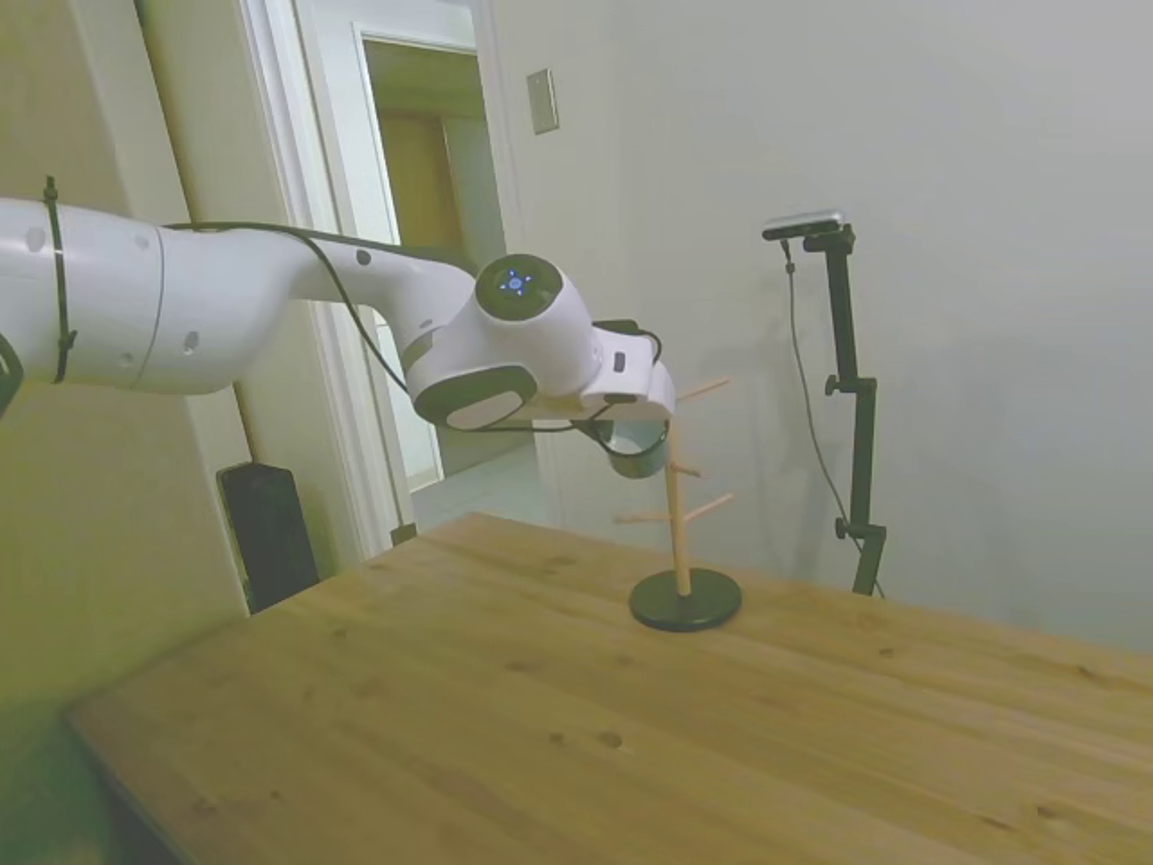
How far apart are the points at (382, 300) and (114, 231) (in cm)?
24.5
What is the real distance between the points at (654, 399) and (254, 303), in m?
0.377
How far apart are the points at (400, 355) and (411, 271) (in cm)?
7.7
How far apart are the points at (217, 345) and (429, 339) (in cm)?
18.7
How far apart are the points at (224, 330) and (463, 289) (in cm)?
23.4
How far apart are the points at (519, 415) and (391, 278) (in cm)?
22.7
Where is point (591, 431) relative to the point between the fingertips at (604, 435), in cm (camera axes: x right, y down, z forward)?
-1.7, -0.4, -4.0
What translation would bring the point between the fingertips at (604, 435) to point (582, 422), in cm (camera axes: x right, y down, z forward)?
-2.7, -1.5, -6.4
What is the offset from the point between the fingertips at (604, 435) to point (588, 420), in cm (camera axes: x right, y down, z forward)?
-2.1, -1.7, -7.2
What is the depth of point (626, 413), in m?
0.759
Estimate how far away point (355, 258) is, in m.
0.596
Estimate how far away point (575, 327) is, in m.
0.599
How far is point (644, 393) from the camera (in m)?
0.681
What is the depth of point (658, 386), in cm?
71.1
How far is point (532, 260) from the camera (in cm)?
58.2
